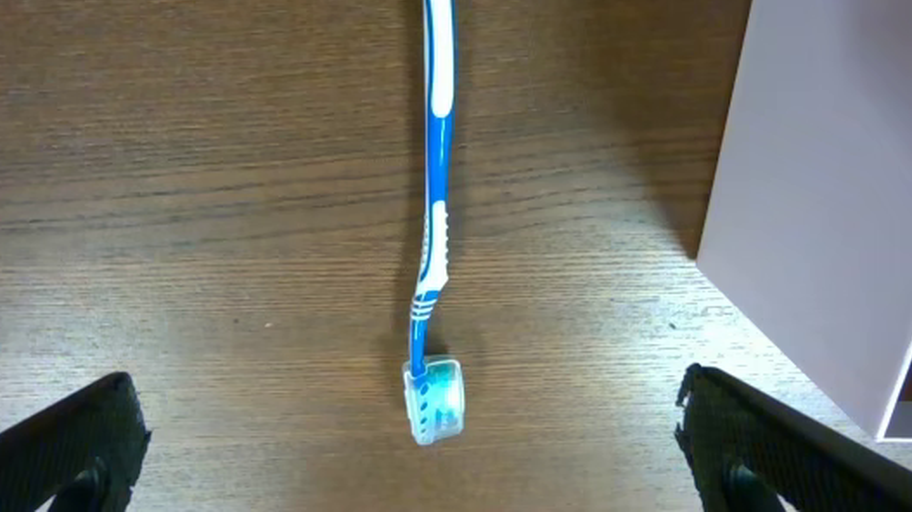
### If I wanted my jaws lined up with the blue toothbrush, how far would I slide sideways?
Approximately 0.5 centimeters right.

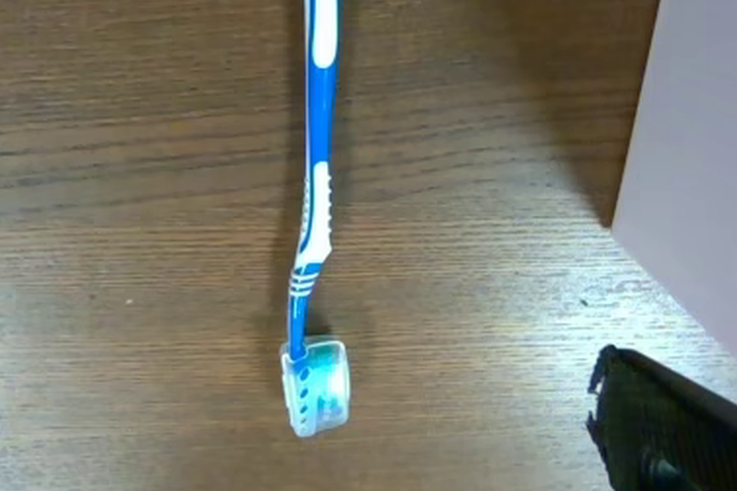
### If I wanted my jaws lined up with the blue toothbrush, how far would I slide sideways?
Approximately 0.5 centimeters right.

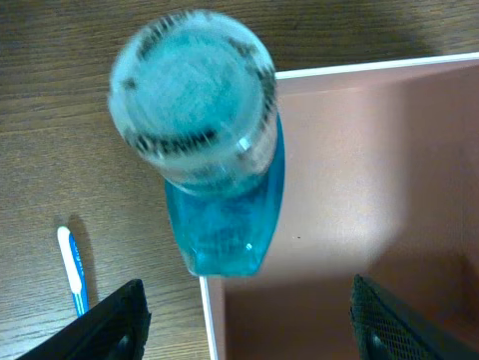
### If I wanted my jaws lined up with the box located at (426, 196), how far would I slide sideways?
Approximately 13.2 centimeters right.

